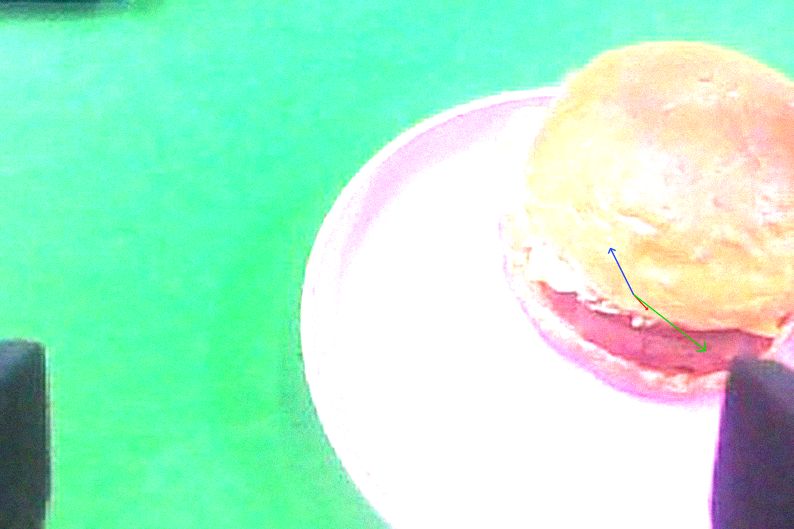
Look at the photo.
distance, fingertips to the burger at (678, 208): 23 centimeters.
